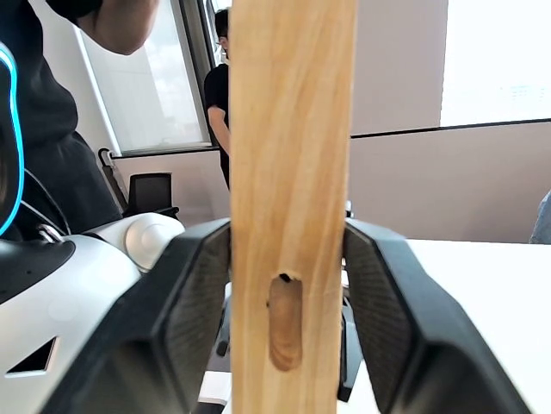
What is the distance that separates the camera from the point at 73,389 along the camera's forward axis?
4.3cm

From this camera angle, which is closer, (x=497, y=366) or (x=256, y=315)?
(x=497, y=366)

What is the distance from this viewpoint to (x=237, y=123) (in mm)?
88

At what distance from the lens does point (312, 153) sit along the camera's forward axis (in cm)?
8.6

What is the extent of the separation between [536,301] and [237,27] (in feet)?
2.365

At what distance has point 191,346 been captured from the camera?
0.066 metres

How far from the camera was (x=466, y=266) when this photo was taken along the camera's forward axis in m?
0.648

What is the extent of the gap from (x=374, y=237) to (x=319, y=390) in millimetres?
67

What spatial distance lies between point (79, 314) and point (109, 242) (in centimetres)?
7.8

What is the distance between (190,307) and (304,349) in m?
0.053

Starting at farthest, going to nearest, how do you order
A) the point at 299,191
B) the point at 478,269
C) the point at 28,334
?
the point at 478,269
the point at 28,334
the point at 299,191

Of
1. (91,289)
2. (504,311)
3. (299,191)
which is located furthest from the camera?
(504,311)

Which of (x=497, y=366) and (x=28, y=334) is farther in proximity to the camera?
(x=28, y=334)

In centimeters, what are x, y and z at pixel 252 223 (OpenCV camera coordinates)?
(-1.0, 0.2, 9.0)

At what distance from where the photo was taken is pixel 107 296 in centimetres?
21.3

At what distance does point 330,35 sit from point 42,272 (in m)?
0.236

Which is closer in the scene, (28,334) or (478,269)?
(28,334)

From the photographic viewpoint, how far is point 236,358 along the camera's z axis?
0.331 feet

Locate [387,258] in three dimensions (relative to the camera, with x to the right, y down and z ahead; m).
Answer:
(0.027, 0.010, 0.067)

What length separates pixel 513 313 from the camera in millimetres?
500

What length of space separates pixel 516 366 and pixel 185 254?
1.852 ft

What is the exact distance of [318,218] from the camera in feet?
0.290

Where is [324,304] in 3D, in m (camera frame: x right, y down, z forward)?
(0.016, 0.031, 0.095)
